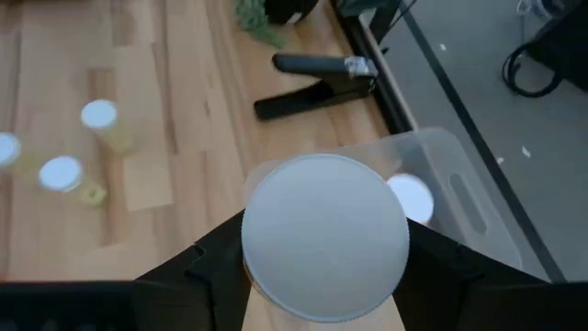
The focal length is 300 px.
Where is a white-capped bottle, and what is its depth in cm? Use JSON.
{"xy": [101, 119], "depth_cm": 24.3}
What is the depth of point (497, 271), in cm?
6.1
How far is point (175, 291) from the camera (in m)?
0.045
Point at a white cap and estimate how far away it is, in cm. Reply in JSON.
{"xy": [60, 173], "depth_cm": 22.1}
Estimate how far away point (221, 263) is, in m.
0.066
